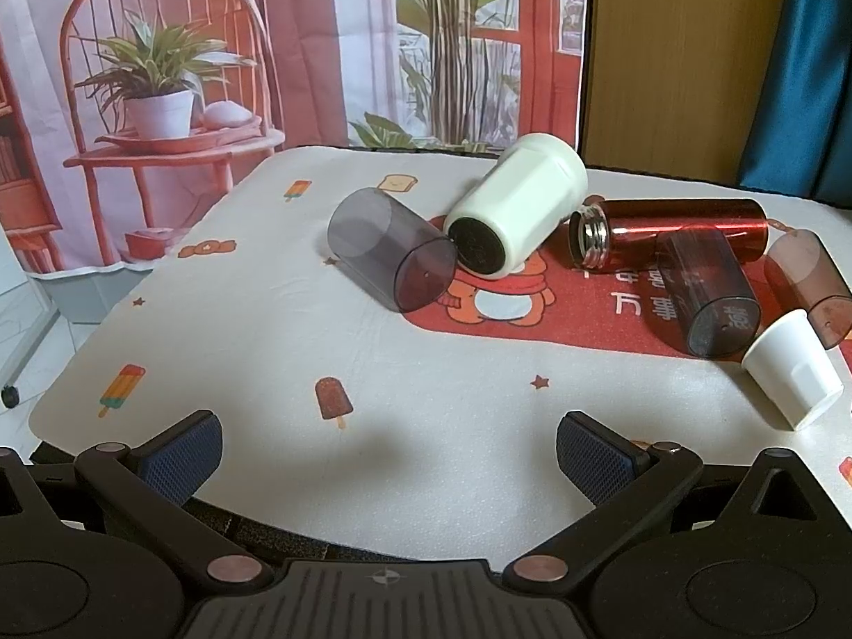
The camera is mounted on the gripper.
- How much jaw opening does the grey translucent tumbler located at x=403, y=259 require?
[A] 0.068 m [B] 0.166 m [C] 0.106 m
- A
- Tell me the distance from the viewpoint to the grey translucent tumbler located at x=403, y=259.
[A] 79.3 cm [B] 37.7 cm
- B
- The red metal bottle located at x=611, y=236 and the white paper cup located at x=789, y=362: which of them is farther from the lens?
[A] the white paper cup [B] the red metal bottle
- B
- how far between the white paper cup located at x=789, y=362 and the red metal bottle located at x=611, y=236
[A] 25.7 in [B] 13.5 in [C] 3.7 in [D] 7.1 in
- D
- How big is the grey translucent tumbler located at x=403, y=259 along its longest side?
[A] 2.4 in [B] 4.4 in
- B
